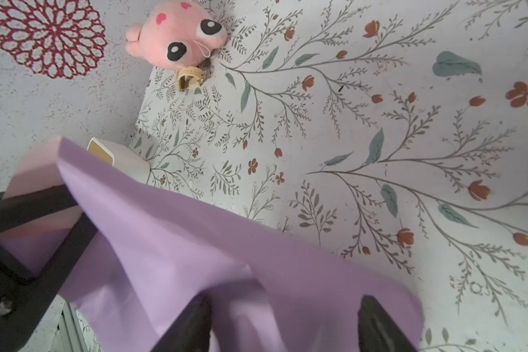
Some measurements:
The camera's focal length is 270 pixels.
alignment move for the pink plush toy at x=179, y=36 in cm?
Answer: Left 14.0 centimeters, then up 5.4 centimeters.
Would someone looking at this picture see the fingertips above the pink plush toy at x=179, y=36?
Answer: No.
